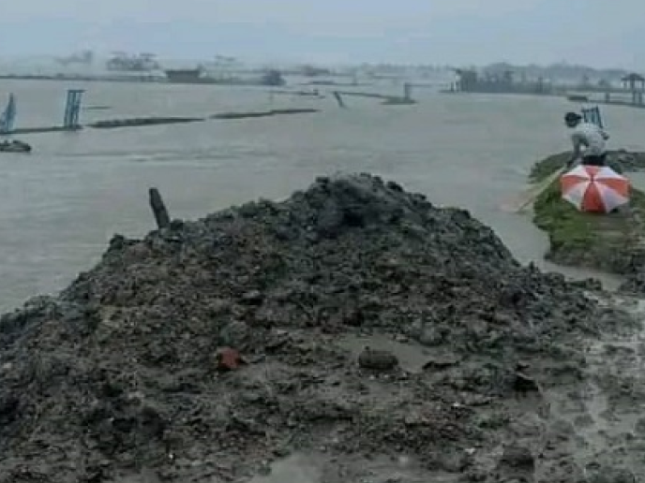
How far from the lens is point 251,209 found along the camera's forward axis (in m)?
11.3

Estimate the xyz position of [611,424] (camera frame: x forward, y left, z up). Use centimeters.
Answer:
(810, -187, -119)

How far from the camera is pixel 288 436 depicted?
7572 mm

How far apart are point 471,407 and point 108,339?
8.46ft

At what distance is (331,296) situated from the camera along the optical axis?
387 inches

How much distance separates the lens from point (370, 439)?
294 inches

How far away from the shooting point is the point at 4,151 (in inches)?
1489

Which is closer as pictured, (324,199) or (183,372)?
(183,372)

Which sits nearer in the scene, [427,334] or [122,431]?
[122,431]

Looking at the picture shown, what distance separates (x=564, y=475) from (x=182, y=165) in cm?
2933

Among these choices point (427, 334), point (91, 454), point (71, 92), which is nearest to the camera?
point (91, 454)

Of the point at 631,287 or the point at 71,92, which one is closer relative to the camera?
the point at 631,287

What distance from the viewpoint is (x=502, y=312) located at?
10.1m

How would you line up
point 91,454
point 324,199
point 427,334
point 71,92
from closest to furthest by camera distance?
point 91,454, point 427,334, point 324,199, point 71,92

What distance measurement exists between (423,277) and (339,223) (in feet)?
3.61

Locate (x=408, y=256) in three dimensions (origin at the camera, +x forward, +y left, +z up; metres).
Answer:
(10.62, -0.73, -0.12)

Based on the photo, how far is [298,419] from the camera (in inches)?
305

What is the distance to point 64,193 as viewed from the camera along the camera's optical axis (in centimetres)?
2650

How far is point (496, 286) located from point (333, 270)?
1.38 metres

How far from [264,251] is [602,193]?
34.1 ft

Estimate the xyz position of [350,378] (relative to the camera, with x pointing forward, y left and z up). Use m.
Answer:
(8.40, -0.19, -0.93)

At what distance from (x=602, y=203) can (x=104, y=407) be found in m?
13.1

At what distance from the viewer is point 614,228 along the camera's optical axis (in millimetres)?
18146
